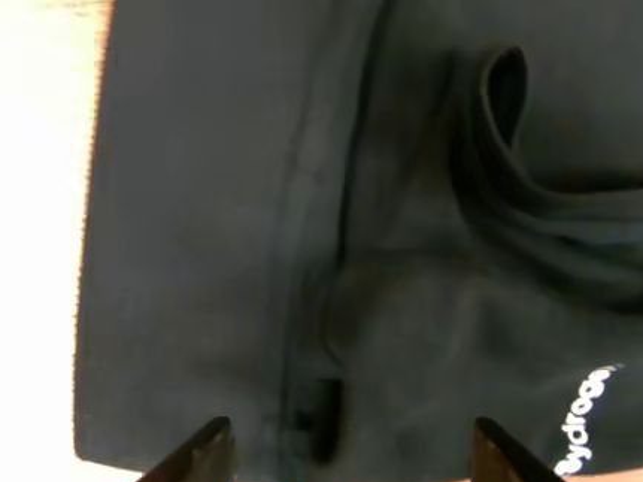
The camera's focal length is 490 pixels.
horizontal and vertical fingertip correction for the garment at pixel (443, 233):
Right: 31 millimeters and up: 9 millimeters
end effector approach distance the garment at pixel (443, 233):
87 millimeters
